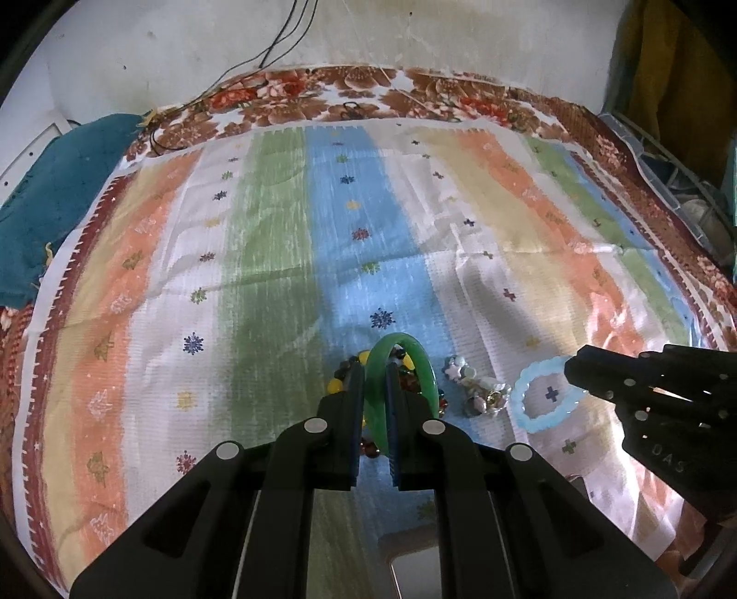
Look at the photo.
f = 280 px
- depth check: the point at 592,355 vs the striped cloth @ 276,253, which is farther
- The striped cloth @ 276,253 is farther.
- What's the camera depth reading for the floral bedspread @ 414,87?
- 598 mm or so.
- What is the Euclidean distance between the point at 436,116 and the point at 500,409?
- Straight line: 648 mm.
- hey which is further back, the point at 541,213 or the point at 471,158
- The point at 471,158 is more distant.
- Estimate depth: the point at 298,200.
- Around 354 mm.
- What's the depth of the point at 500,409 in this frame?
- I'd estimate 220 mm.
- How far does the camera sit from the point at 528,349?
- The depth is 250 mm.
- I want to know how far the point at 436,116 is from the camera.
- 566 mm or so.
